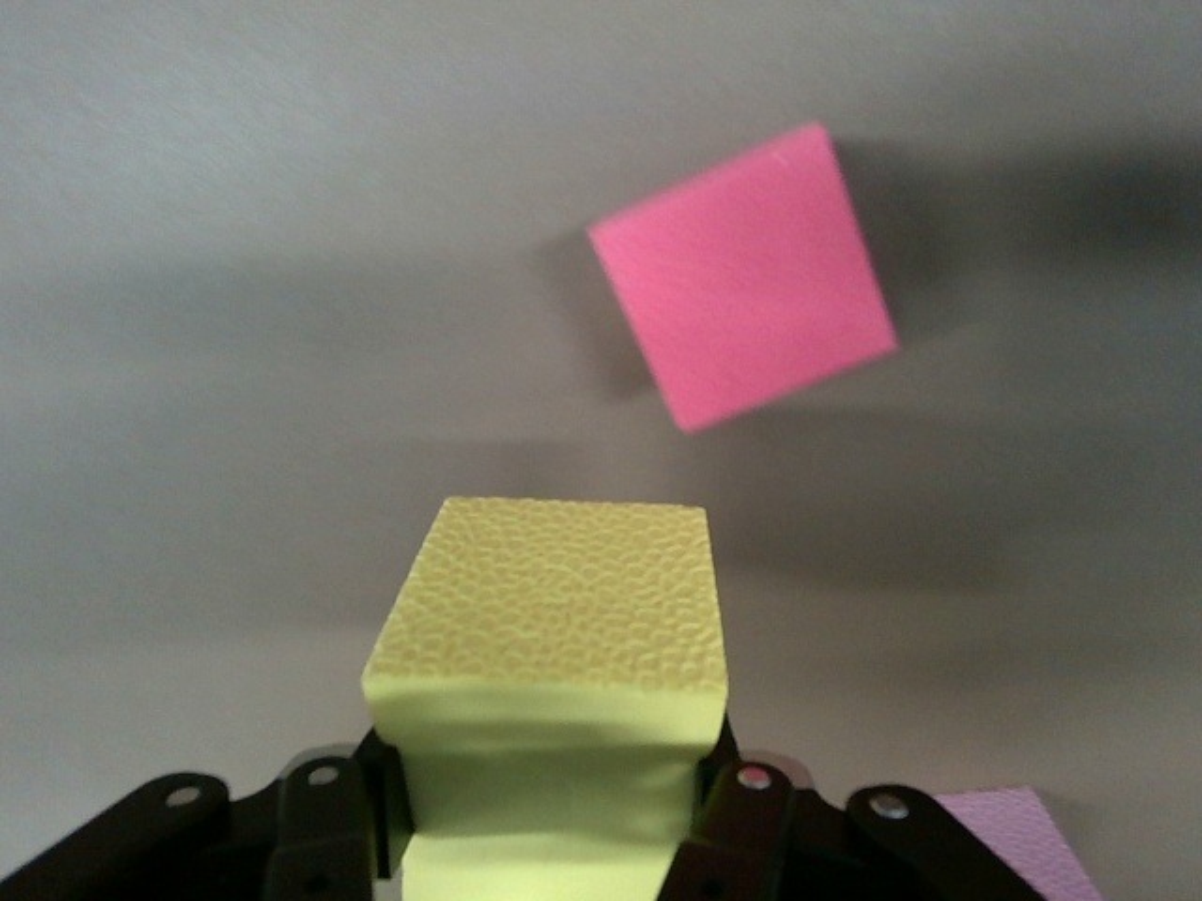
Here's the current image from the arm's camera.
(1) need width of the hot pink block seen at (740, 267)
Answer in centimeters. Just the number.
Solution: 5.9
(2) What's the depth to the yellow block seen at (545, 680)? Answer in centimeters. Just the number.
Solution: 11.3
